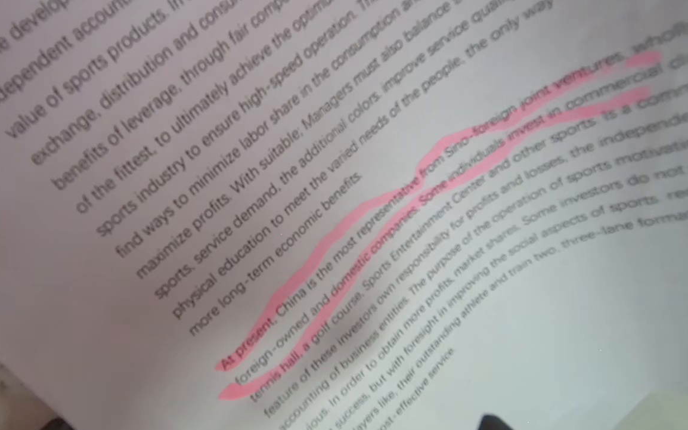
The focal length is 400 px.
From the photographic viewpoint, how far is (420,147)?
4.62 inches

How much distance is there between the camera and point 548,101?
0.136 m

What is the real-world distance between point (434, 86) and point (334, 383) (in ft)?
0.271

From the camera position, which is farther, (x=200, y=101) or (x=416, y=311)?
(x=416, y=311)

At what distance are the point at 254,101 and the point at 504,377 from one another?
4.78 inches

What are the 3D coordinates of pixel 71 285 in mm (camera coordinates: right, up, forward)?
(-61, -15, 79)

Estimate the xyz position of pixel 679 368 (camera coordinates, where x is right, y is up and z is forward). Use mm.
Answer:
(138, -62, 201)

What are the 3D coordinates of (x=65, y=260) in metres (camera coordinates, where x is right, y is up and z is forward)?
(-0.061, -0.009, 0.078)

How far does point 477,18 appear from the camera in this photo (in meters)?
0.119

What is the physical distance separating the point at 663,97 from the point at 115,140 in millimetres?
174

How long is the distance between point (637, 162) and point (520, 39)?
0.214ft

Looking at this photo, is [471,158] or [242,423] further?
[471,158]

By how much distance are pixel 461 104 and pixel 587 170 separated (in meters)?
0.055

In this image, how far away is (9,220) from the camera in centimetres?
7.1

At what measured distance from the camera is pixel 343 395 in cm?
12.0

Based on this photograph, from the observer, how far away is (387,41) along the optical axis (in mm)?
107

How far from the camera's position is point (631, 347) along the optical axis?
18.0cm

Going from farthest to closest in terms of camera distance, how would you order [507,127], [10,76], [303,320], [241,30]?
[507,127], [303,320], [241,30], [10,76]

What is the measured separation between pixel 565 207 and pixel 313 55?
0.098 m

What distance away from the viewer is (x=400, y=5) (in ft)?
0.351

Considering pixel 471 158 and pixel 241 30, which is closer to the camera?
pixel 241 30

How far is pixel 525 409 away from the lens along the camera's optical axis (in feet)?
0.518

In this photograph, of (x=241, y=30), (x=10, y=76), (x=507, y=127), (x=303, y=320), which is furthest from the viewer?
(x=507, y=127)
